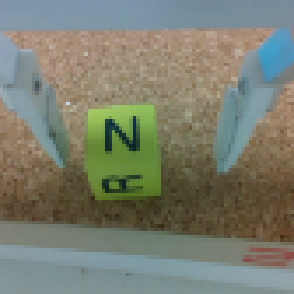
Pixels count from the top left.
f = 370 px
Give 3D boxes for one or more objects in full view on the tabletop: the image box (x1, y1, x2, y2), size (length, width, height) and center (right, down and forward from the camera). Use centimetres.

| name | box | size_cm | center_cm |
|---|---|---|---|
| yellow-green letter cube | [84, 105, 161, 200] | [3.6, 3.6, 3.7] | [-1.1, 0.4, 19.1] |

